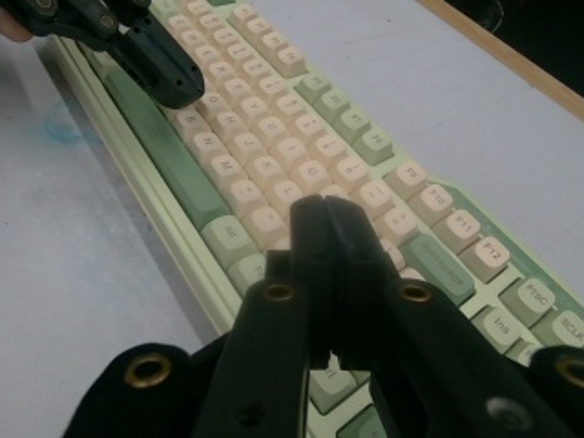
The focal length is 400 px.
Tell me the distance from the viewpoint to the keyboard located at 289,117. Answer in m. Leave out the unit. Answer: 0.229
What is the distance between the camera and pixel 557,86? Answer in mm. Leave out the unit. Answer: 441
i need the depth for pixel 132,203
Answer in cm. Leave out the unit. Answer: 20.9
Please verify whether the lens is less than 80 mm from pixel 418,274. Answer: No.
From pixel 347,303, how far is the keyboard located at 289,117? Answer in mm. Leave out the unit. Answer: 168
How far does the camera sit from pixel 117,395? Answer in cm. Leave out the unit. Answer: 5.5
